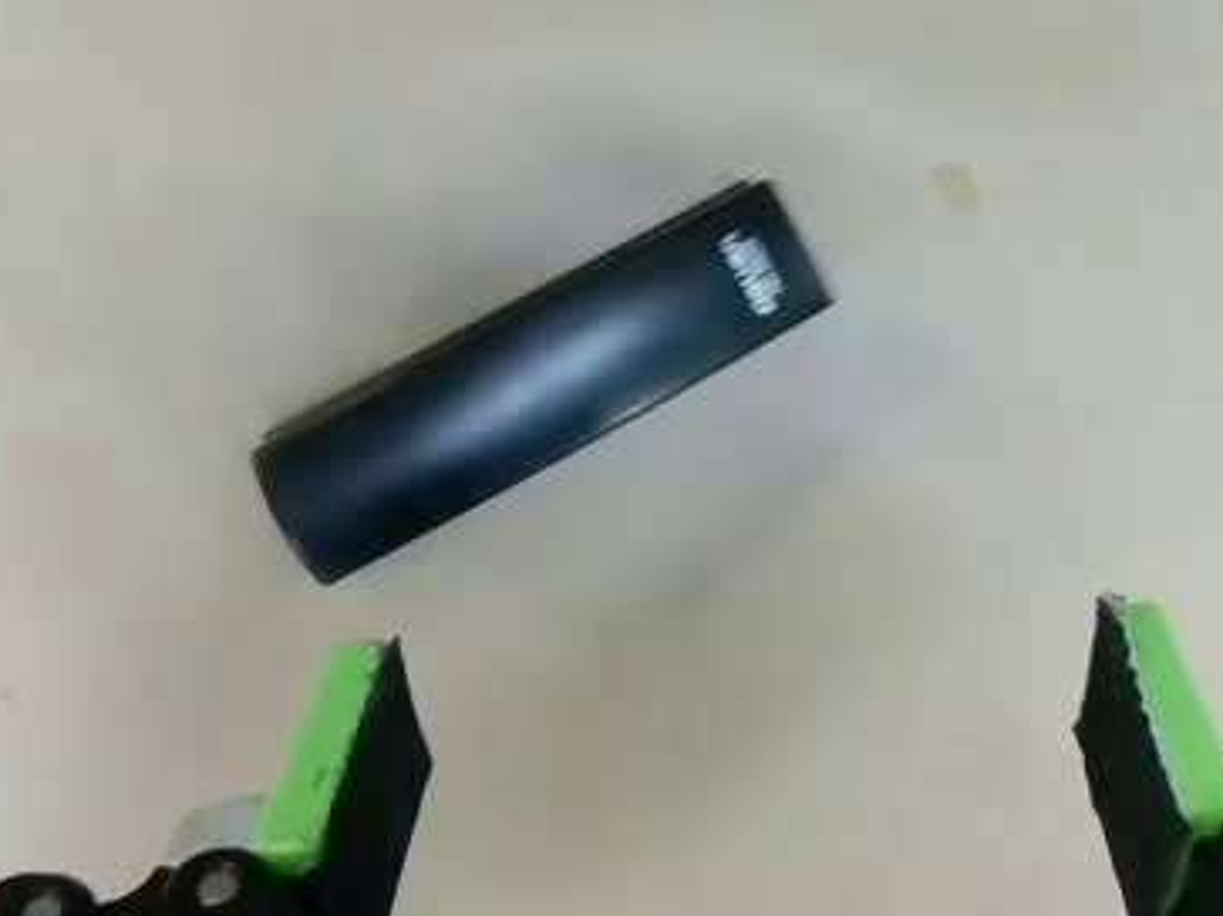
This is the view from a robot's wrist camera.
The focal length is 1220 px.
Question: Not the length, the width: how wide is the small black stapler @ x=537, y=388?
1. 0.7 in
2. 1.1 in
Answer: 2. 1.1 in

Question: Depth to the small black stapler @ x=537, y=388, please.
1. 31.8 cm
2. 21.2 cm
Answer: 2. 21.2 cm

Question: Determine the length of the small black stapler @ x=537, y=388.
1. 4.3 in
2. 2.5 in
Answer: 1. 4.3 in

